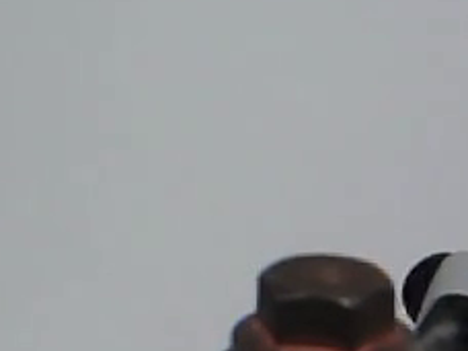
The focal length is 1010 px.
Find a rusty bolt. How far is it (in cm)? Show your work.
Position in the image: (329, 300)
Endpoints: (260, 296), (395, 307)
Size in the image = √((395 - 260)² + (307 - 296)²) = 135 px
Physical size ≈ 1.4 cm
Distance = focal length × physical size / size in the image = 1010 × 1.4 / 135 = 10.5 cm
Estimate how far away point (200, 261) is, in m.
0.657
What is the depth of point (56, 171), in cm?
65.6
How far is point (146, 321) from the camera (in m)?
0.678
